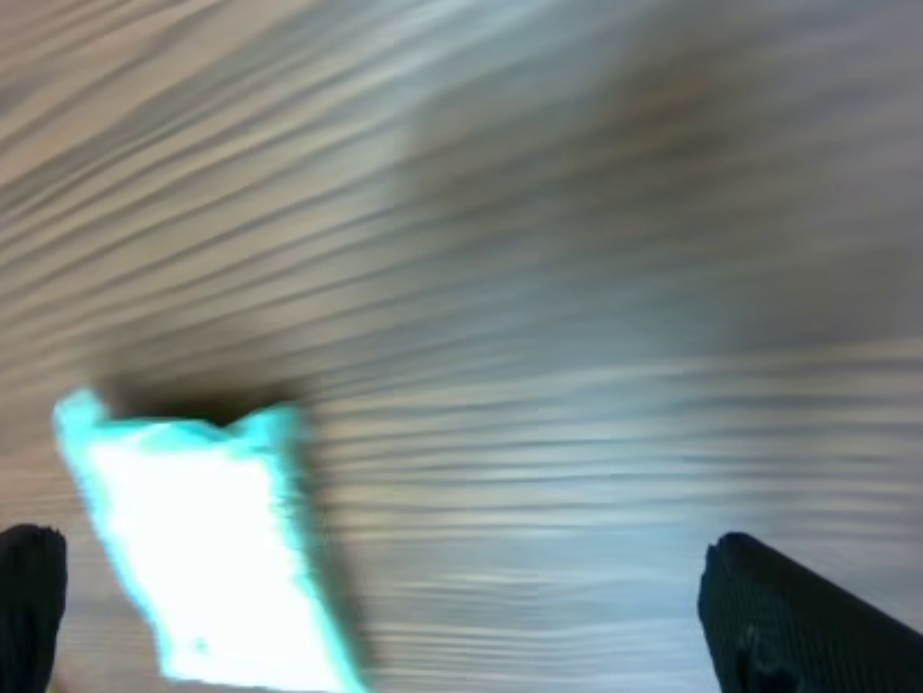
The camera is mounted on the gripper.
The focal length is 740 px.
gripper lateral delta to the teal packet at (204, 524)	left 5.7 cm
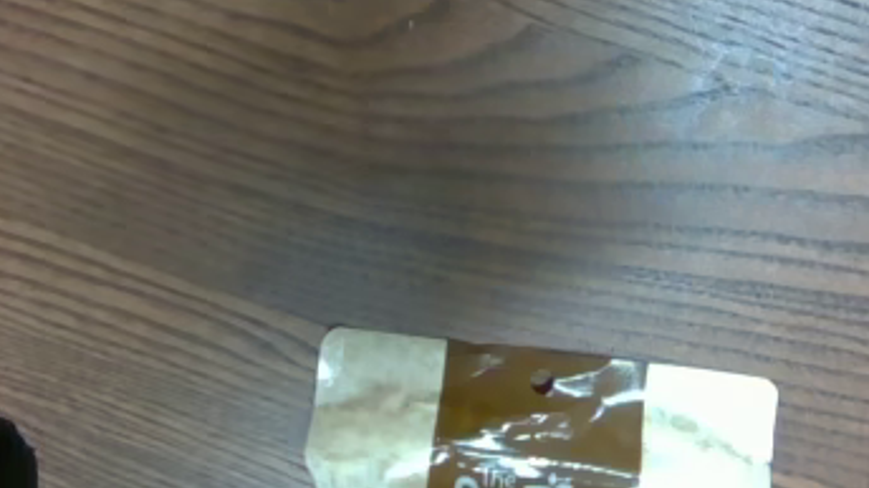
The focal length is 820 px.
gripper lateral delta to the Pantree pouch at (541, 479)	right 3.0 cm
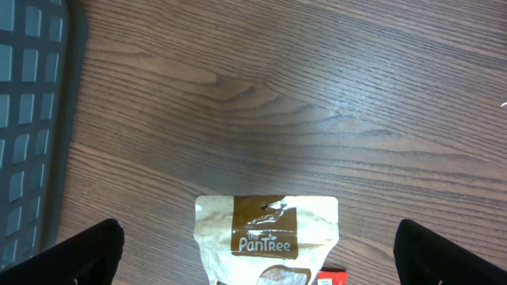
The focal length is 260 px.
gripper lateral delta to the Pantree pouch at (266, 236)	right 1.3 cm
